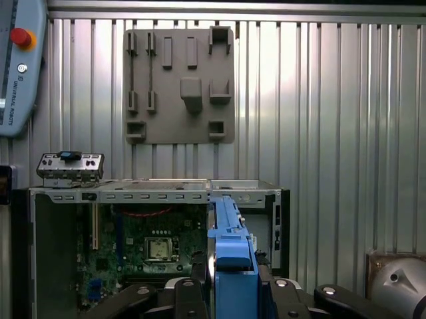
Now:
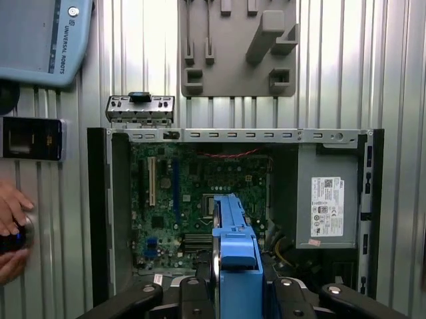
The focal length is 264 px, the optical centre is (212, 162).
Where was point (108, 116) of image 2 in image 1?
[40, 173]
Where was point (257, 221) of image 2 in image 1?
hidden
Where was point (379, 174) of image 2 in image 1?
[287, 231]
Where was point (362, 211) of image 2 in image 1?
[272, 266]
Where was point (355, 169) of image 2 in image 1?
[266, 226]
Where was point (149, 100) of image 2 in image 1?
[78, 158]
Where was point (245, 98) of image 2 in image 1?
[187, 145]
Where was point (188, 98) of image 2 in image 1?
[133, 145]
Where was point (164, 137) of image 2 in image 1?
[83, 198]
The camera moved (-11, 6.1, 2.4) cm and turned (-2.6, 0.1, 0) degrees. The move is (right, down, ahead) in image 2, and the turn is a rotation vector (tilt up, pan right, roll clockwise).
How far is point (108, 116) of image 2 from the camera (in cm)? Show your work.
In image 1: (40, 173)
Lens distortion: small
Corrected for the turn = (40, 173) rotated by (2.6, -0.1, 0) degrees = (39, 161)
Shift in x = 39 - 108 = -69 px
Pixels from centre = 39 - 212 = -173 px
Depth = (focal length * move right - pixels from centre * move ahead) / shift = (264 * (-11) - (-173) * 2.4) / (-69) = (-2904 - (-415.2)) / (-69) = -2488.8 / (-69) = 36.1 cm
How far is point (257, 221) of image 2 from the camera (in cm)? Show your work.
In image 1: hidden, so can't triangulate
Depth: about 47.6 cm
